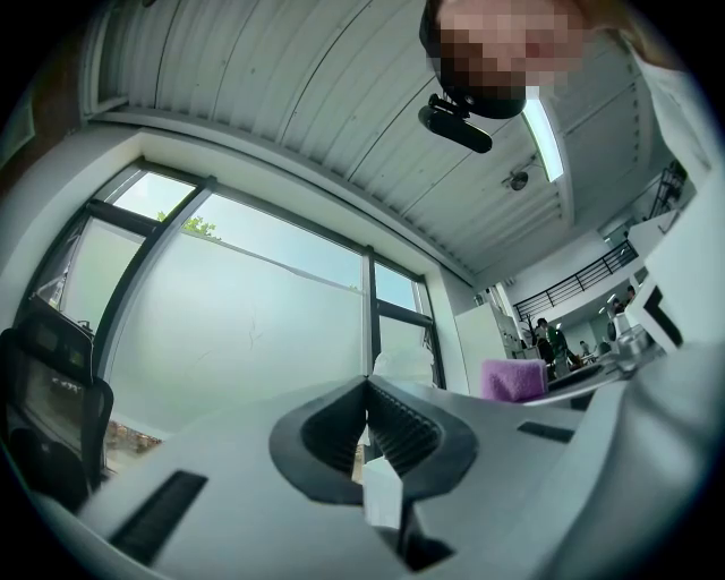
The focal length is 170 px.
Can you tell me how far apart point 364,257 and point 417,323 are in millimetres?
897

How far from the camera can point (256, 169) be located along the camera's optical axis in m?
1.071

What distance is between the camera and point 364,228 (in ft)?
5.281

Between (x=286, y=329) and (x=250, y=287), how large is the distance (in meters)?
0.372

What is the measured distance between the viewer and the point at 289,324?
1.083m

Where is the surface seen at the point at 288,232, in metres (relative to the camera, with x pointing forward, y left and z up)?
(1.398, 0.636, 0.534)

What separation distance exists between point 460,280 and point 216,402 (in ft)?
9.485

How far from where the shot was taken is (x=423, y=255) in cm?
192.1

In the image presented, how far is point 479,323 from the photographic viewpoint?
1.426 m

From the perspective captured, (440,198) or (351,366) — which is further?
(440,198)

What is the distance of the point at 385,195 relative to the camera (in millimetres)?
1577

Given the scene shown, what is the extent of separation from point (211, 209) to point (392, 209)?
171.1 cm

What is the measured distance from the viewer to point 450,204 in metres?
1.601

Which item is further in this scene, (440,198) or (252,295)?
(440,198)

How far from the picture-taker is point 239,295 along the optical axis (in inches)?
38.22

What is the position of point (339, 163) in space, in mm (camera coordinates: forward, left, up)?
(1308, 189, 1159)

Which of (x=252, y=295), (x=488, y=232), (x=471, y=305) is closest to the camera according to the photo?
(x=252, y=295)

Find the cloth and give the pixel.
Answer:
(513, 377)
